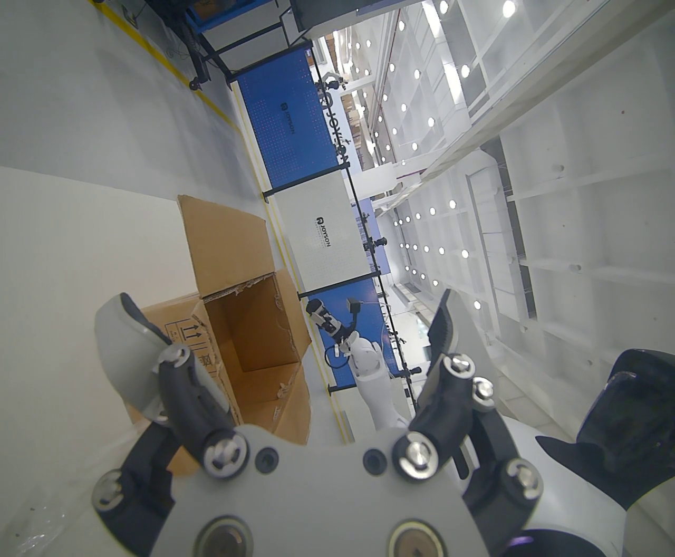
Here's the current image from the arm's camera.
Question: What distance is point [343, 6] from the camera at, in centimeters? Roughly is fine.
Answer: Maybe 202 centimeters.

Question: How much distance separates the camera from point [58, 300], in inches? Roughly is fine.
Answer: Point [58, 300] sits about 11 inches away.

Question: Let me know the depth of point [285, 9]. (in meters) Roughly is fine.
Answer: The depth is 2.23 meters.

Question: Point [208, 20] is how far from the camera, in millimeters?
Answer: Roughly 2217 millimeters from the viewpoint.

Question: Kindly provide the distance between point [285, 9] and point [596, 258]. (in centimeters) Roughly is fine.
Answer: I get 514 centimeters.

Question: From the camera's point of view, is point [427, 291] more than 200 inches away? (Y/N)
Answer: Y

